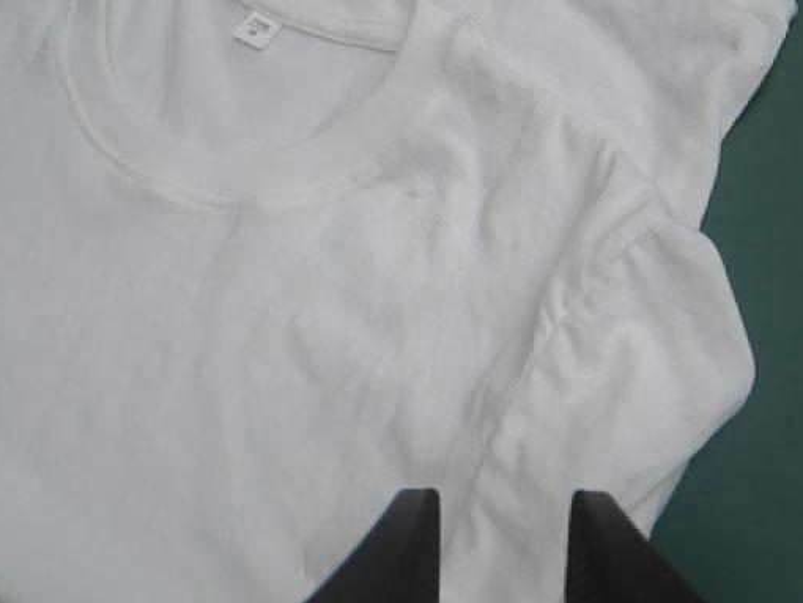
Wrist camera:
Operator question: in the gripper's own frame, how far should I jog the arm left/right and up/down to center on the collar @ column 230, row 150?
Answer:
0.107 m left / 0.034 m up.
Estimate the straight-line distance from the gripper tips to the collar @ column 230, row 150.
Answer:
0.242 m.
